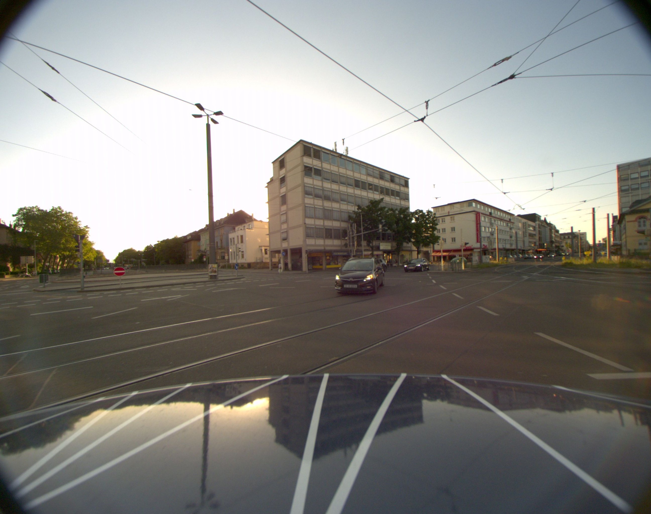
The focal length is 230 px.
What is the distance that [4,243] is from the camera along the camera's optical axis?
59.8m

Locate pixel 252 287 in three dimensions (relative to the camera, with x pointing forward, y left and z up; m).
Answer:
(14.49, 4.74, -1.77)

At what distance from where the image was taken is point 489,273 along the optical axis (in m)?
19.4

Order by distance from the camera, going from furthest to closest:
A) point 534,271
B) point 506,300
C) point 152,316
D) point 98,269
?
point 98,269, point 534,271, point 506,300, point 152,316

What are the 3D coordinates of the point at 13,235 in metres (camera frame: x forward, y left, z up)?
(62.38, 85.60, 6.55)

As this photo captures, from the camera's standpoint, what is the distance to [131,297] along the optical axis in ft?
38.6

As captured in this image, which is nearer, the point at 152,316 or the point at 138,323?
the point at 138,323

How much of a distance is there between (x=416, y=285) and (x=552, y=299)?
591cm

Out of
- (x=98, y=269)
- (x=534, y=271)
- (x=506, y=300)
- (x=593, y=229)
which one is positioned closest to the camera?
(x=506, y=300)

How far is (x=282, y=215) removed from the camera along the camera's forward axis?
38.9m

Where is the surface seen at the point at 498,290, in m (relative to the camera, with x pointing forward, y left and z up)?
(10.32, -7.75, -1.41)

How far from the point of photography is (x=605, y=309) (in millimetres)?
6316

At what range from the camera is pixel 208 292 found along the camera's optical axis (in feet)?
42.7

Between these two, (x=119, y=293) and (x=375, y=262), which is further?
(x=119, y=293)

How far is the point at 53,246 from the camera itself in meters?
62.2

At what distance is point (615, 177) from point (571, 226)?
5356cm

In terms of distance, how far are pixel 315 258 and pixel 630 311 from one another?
36413mm

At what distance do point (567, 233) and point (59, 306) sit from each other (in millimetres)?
78415

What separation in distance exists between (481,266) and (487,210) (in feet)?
156

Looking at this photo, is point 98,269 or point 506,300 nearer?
point 506,300

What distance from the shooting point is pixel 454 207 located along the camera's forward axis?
6133cm

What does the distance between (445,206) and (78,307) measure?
70.6m

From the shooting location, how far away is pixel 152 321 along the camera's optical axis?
694 cm
